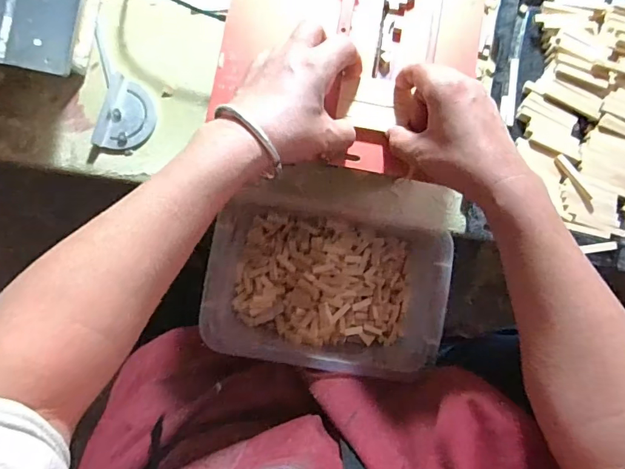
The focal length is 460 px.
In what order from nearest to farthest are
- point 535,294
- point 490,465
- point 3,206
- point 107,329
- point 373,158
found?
point 107,329 → point 535,294 → point 490,465 → point 373,158 → point 3,206

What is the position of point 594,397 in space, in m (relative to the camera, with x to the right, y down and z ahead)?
(0.182, 0.105, 0.284)

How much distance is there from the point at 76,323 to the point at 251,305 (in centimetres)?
32.7

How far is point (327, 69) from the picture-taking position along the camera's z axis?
0.349 meters

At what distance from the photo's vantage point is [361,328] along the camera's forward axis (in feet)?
1.932

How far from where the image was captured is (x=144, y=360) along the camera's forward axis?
638mm

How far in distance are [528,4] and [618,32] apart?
0.354 ft

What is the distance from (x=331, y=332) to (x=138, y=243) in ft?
1.087

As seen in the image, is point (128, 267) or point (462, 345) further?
point (462, 345)

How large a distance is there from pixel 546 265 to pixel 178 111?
438 millimetres

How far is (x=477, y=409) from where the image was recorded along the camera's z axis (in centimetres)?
36.7

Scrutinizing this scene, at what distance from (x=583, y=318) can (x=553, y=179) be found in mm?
283

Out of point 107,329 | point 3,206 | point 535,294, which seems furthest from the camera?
point 3,206

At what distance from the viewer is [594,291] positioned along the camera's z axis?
11.65 inches

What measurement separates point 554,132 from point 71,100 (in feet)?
1.877

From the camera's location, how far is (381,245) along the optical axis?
0.611m

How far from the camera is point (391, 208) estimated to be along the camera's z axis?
0.541 metres

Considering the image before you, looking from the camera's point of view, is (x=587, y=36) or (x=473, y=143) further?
(x=587, y=36)

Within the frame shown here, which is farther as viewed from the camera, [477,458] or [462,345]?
[462,345]

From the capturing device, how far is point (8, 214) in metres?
0.525

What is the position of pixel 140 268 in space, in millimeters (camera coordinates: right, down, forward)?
(-106, 21, 289)

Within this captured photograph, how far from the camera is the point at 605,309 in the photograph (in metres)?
0.291

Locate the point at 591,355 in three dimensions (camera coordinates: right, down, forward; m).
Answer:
(0.182, 0.079, 0.287)
